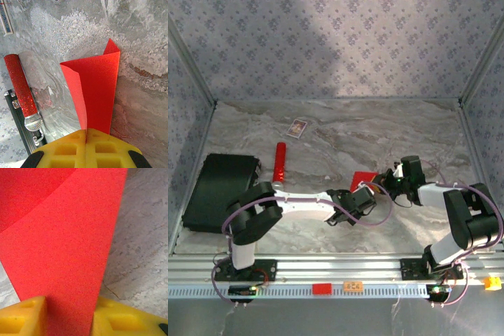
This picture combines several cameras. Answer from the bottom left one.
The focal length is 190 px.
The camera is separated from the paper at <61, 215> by four inches.
